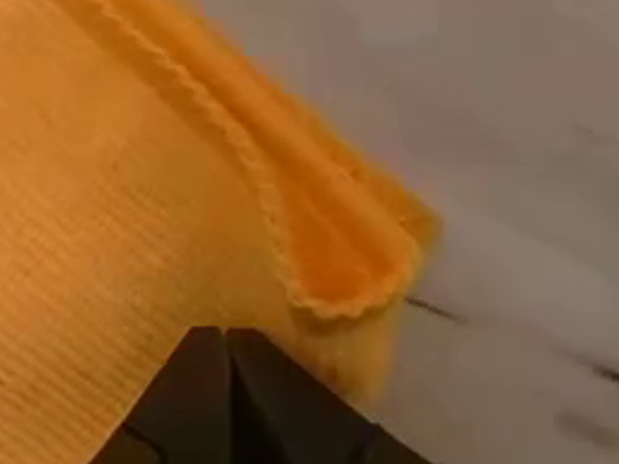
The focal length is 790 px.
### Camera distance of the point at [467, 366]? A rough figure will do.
12 cm

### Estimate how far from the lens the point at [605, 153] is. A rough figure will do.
12 cm

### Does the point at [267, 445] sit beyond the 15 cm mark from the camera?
No

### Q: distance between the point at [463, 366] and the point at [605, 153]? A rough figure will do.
4 cm

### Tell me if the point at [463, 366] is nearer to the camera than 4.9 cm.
No

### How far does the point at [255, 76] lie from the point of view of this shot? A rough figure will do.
12 cm

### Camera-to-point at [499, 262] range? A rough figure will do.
12 cm

